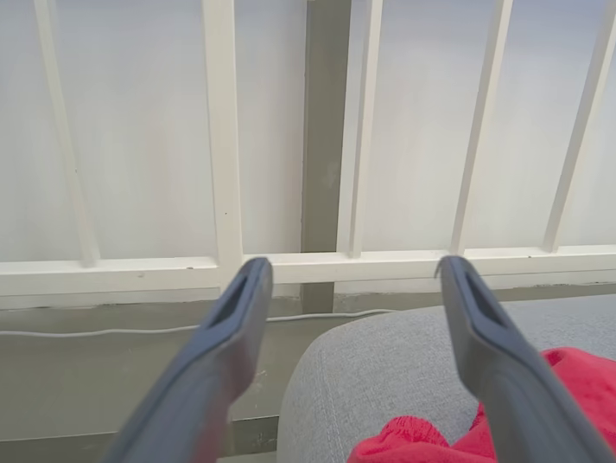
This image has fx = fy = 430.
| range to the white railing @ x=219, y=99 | 0.58 metres |
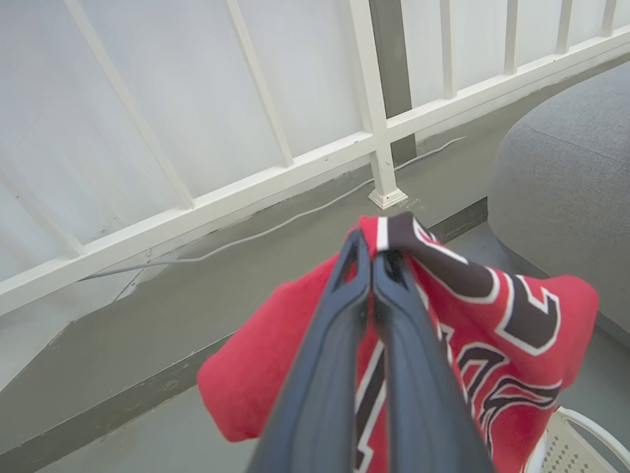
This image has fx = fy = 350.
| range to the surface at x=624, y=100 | 0.39 metres |
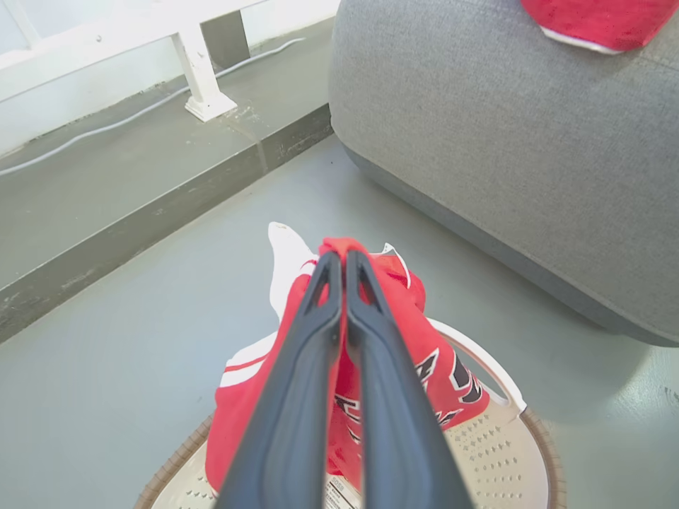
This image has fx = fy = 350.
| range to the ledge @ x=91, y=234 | 0.45 metres |
